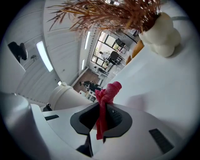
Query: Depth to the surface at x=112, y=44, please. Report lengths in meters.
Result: approximately 3.557 meters
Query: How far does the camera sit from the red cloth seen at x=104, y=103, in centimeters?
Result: approximately 9.4 centimeters
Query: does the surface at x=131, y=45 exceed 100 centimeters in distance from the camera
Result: yes
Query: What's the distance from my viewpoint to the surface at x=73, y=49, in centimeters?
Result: approximately 227.1 centimeters
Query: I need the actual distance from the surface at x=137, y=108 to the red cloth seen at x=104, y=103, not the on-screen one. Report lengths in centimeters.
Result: approximately 8.3 centimeters
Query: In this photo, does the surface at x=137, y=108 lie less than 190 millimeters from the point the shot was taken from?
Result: yes
